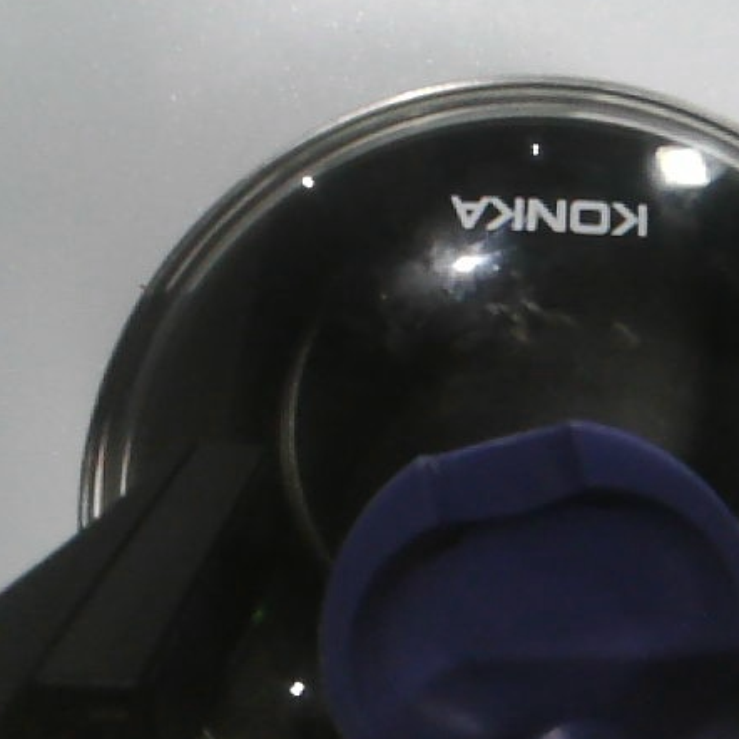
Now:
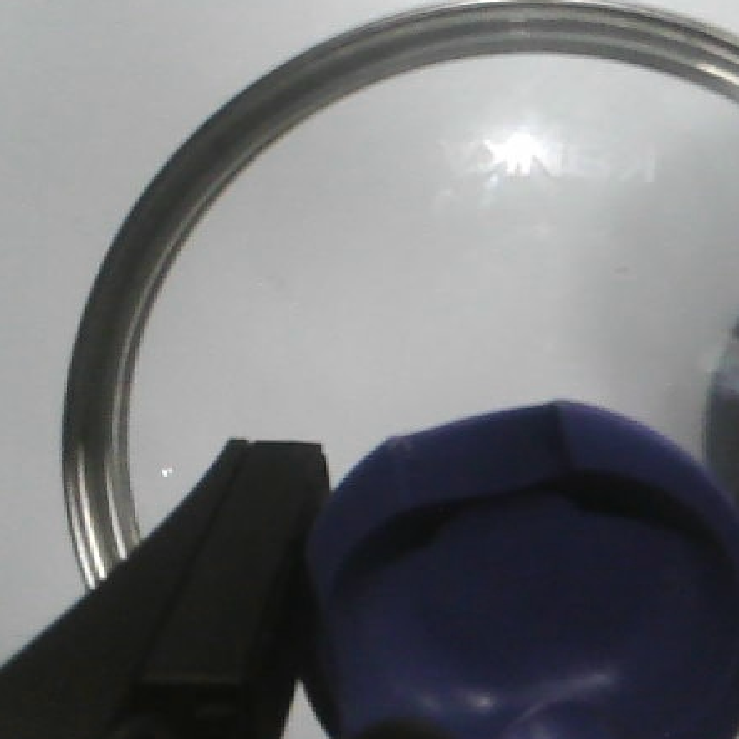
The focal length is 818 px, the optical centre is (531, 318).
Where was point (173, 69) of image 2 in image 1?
out of view
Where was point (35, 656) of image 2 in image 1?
on the gripper
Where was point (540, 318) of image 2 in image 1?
[54, 353]
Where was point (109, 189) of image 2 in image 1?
out of view
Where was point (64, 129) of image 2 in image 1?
out of view
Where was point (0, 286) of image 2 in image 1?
out of view
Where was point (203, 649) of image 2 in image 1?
on the gripper
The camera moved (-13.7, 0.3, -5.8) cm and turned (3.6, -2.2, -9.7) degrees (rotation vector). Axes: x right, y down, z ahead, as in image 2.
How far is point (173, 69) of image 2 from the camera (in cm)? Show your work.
In image 1: out of view, so can't triangulate
Depth ~ 31.4 cm
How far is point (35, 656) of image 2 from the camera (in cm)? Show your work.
In image 1: it moves with the camera, so can't triangulate
Depth ~ 7.2 cm
